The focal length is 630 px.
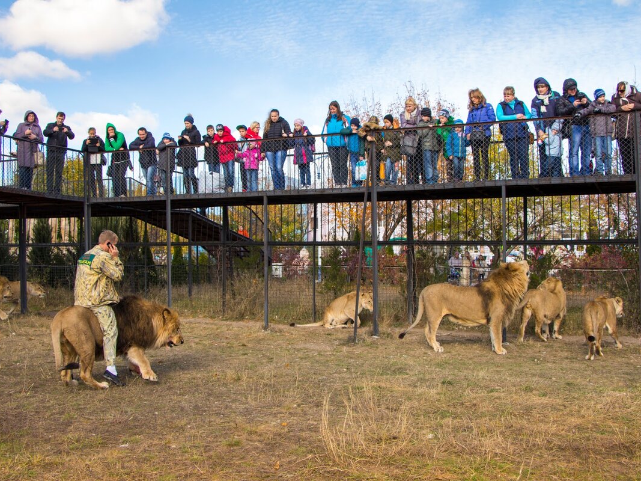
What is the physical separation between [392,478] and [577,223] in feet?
58.8

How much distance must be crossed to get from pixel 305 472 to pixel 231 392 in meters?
3.12

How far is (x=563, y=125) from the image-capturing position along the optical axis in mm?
11712

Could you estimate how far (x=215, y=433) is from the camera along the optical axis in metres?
6.10

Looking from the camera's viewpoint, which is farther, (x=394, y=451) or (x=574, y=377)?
(x=574, y=377)

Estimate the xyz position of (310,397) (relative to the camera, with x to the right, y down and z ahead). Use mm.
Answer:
(-115, 1874, 7598)

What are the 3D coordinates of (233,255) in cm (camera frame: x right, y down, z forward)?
(-239, 41, 1757)

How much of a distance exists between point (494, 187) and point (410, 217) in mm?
2631

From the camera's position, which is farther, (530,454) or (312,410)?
(312,410)

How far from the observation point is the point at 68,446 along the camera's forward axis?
18.6 feet

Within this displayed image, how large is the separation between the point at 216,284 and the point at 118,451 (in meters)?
11.9

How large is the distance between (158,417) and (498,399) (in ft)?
12.5

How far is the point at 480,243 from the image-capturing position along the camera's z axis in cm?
1329

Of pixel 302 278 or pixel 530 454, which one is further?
pixel 302 278

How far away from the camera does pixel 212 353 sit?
10936mm

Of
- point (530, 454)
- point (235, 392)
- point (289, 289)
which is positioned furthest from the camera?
point (289, 289)

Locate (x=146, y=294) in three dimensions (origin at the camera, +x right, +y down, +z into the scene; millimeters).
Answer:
(-4989, 1562, 18251)

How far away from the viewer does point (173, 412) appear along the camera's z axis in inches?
275

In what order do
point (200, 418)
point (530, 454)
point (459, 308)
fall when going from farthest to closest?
point (459, 308) > point (200, 418) > point (530, 454)

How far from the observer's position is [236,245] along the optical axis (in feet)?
52.9

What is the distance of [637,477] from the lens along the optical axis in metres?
4.82

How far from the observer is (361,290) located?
14.9 m

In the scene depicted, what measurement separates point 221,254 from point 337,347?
6458 millimetres
